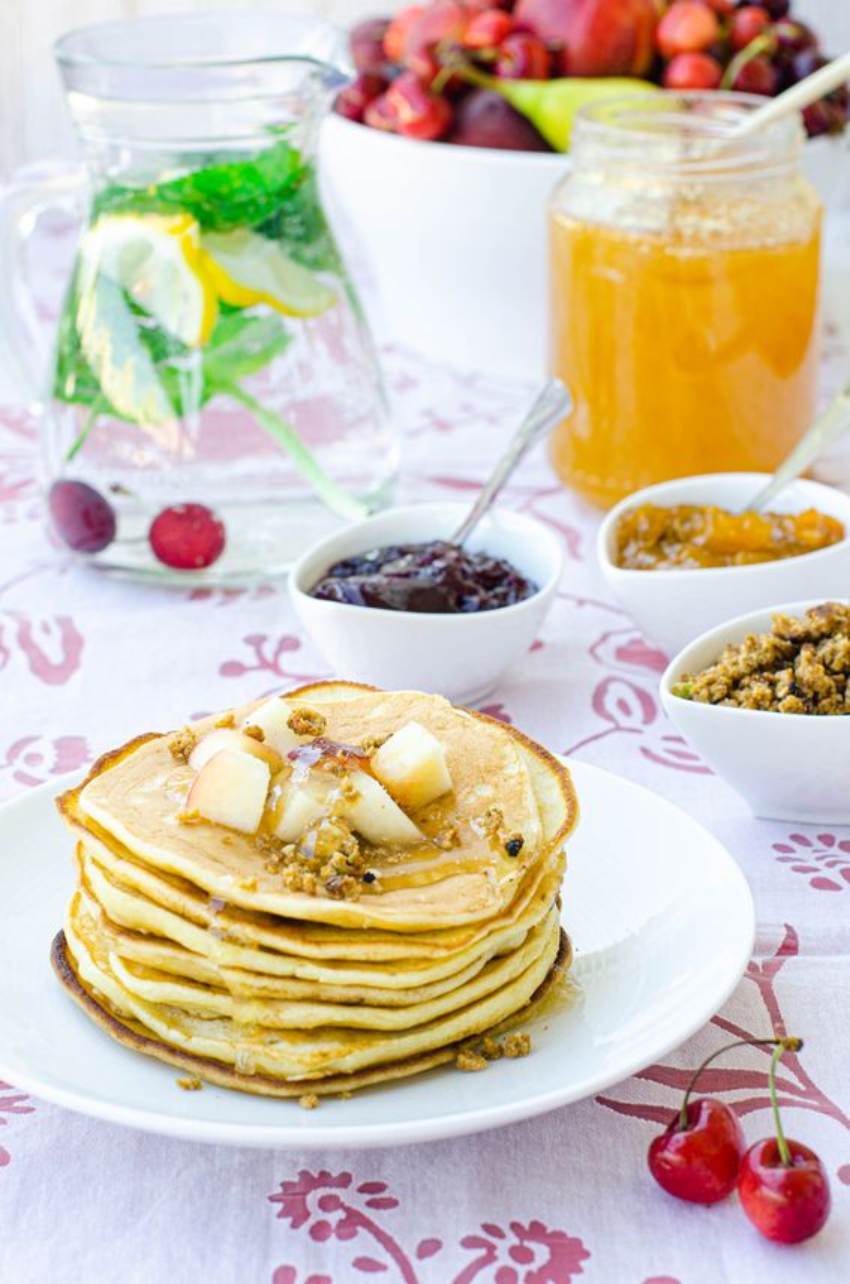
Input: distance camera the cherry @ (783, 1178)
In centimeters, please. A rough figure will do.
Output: approx. 58 centimeters
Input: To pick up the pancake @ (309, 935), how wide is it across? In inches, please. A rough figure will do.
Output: approx. 5 inches
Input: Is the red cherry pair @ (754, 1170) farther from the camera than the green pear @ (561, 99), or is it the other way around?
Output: the green pear
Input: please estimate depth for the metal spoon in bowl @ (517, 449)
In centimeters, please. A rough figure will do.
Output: approx. 88 centimeters
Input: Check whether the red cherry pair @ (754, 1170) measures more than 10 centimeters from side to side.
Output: no
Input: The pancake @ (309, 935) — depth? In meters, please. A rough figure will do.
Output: approx. 0.59 meters
